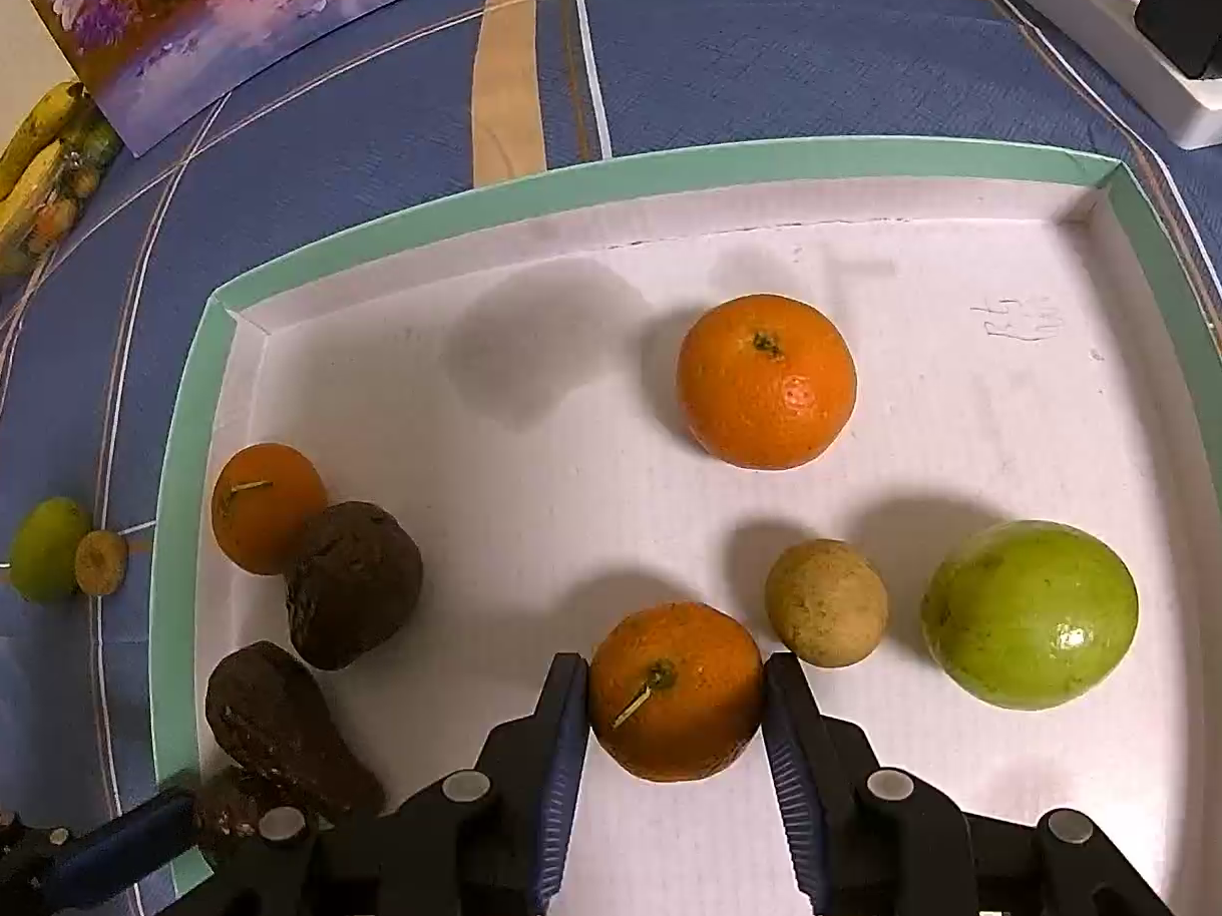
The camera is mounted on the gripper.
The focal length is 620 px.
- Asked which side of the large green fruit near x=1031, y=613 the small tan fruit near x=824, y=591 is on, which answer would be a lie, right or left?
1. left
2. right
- 2
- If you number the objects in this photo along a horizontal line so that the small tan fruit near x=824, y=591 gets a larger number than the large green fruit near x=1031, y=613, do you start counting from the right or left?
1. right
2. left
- 1
